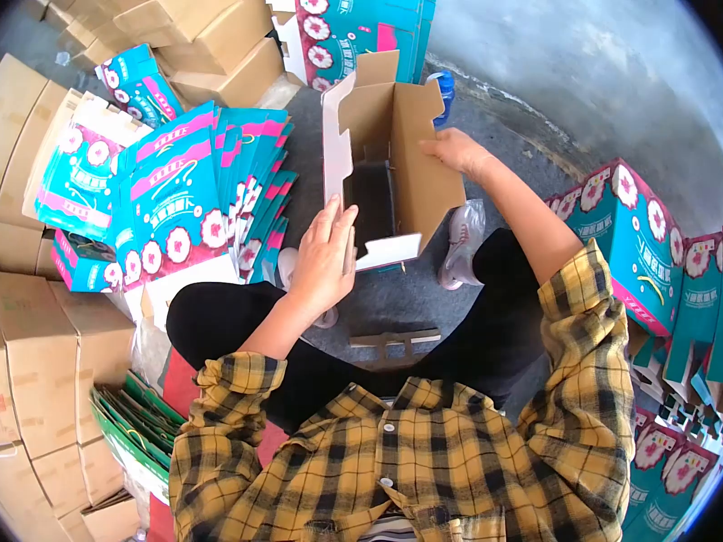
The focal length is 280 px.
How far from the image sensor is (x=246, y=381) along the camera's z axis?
0.286 metres

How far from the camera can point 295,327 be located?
322 millimetres

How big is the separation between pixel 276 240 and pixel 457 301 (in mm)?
542

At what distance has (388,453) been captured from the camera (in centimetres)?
23.8

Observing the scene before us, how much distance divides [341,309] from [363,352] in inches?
5.36

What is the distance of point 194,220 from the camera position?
595 mm

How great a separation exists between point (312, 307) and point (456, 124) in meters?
0.801

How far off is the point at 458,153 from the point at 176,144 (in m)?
0.751

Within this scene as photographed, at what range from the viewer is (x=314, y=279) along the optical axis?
1.076 ft

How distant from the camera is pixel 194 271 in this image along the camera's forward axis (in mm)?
604

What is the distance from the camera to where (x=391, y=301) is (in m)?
0.741

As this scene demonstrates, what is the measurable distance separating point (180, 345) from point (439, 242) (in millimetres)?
671

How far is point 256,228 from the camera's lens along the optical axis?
72.0cm

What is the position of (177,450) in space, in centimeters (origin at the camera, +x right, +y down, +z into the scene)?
(-20.3, 20.4, 21.0)

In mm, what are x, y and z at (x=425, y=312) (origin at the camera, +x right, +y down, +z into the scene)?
(177, 115, 746)

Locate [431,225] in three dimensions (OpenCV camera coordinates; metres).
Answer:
(0.101, -0.064, 0.385)

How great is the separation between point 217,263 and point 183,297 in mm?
261

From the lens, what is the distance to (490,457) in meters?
0.187
